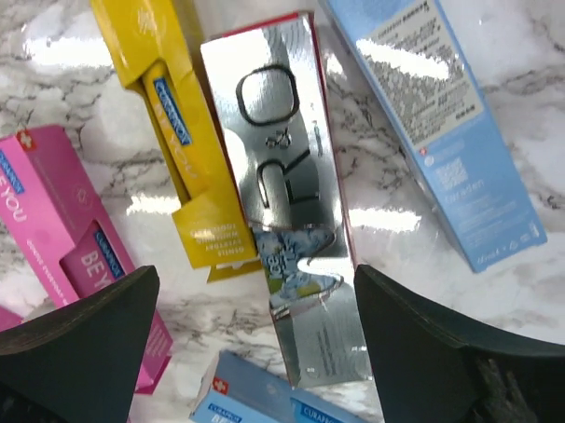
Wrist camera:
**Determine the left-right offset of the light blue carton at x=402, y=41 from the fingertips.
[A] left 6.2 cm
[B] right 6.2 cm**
B

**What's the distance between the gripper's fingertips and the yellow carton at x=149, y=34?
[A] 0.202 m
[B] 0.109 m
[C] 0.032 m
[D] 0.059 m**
B

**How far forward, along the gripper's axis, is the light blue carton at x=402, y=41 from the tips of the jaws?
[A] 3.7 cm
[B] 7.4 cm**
B

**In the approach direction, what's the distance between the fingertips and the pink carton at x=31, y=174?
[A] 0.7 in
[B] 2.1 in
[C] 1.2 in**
B

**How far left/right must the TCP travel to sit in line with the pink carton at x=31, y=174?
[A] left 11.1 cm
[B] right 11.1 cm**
A

